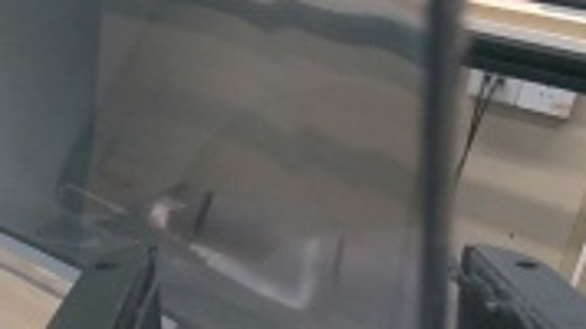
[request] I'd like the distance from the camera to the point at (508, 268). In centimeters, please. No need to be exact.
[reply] ~9 cm
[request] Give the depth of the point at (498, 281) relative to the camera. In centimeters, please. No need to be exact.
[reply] ~9 cm
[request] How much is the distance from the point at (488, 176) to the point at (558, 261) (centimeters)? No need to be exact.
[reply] ~20 cm
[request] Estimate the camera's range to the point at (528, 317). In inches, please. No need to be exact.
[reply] ~3 in
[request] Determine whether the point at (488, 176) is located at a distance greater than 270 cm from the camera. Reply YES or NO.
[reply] NO
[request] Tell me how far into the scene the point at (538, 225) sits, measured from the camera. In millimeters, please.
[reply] ~1286 mm
